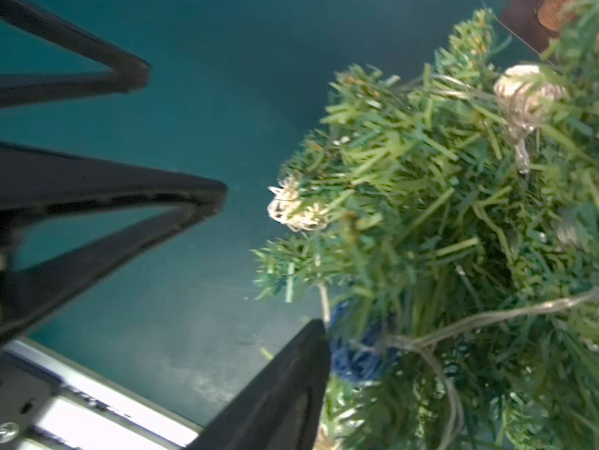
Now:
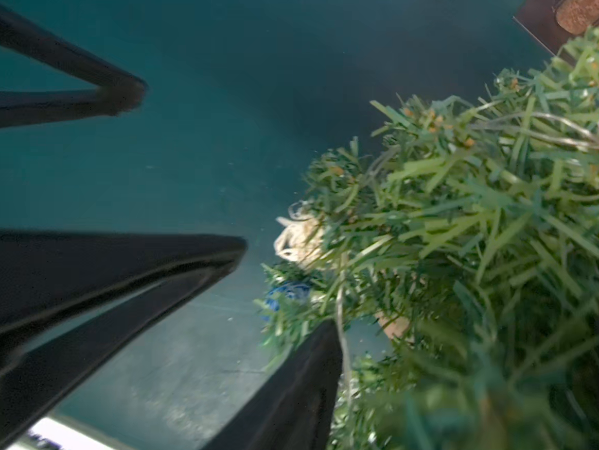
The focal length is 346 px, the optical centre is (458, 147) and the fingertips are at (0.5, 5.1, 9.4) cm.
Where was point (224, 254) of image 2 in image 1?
[204, 192]
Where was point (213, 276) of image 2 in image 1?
[197, 212]
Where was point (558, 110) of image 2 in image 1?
[451, 72]
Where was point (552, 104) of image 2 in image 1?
[447, 68]
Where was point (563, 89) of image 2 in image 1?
[454, 57]
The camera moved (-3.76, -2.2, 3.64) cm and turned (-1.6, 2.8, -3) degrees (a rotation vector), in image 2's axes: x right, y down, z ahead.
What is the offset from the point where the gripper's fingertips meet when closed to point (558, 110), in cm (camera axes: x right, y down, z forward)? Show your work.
In image 1: (451, 72)
Lens distortion: small
Corrected for the turn = (451, 72) rotated by (1.6, -2.8, 3) degrees = (438, 61)
Disparity in x = 438 − 558 = -120 px
Pixels from centre = 438 − 458 = -20 px
Depth = (focal length × move right − pixels from centre × move ahead) / disparity = (346 × (-3.76) − (-20) × 3.64) / (-120) = (-1300.96 − (-72.8)) / (-120) = -1228.16 / (-120) = 10.2 cm
Right of the camera = (x − centre x) × depth / focal length = (558 − 458) × 10.2 / 346 = 2.9 cm
Down from the camera = (y − centre y) × depth / focal length = (110 − 147) × 10.2 / 346 = -1.1 cm
From the fingertips = (right, down, depth) − fingertips = (2.9, -1.1, 10.2) − (0.5, 5.1, 9.4) = (2.4, -6.2, 0.8) cm
Between the fingers? no
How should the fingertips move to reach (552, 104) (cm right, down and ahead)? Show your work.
In image 1: (447, 68)
Lens distortion: small
Corrected for the turn = (447, 68) rotated by (1.6, -2.8, 3) degrees = (434, 57)
Disparity in x = 434 − 552 = -118 px
Pixels from centre = 434 − 458 = -24 px
Depth = (focal length × move right − pixels from centre × move ahead) / disparity = (346 × (-3.76) − (-24) × 3.64) / (-118) = (-1300.96 − (-87.36)) / (-118) = -1213.6 / (-118) = 10.3 cm
Right of the camera = (x − centre x) × depth / focal length = (552 − 458) × 10.3 / 346 = 2.8 cm
Down from the camera = (y − centre y) × depth / focal length = (104 − 147) × 10.3 / 346 = -1.3 cm
From the fingertips = (right, down, depth) − fingertips = (2.8, -1.3, 10.3) − (0.5, 5.1, 9.4) = (2.3, -6.4, 0.9) cm
Between the fingers? no
